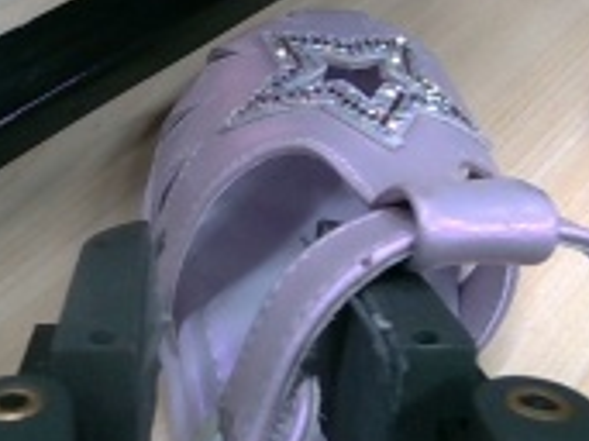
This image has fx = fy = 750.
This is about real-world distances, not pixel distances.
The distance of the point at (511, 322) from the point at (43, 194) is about 110 mm.
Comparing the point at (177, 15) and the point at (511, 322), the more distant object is the point at (177, 15).
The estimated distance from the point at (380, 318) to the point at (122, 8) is 146 mm.
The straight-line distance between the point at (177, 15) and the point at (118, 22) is 16 mm.
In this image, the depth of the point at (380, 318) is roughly 84 mm.
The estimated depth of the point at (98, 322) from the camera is 80 mm.
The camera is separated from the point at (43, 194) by 172 mm.
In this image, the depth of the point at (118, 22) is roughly 196 mm.
